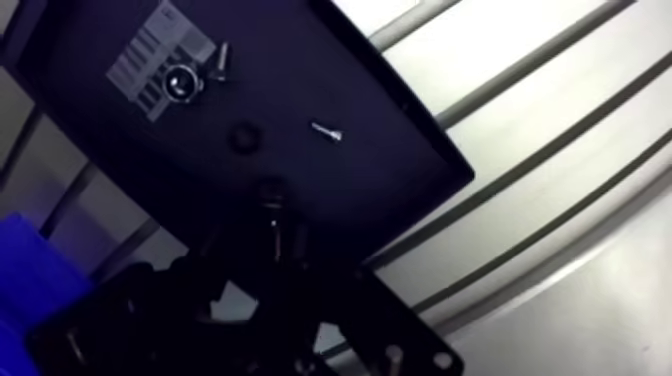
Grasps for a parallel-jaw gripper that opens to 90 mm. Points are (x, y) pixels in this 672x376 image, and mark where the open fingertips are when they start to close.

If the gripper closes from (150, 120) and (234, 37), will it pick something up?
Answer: No

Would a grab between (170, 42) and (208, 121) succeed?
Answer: Yes

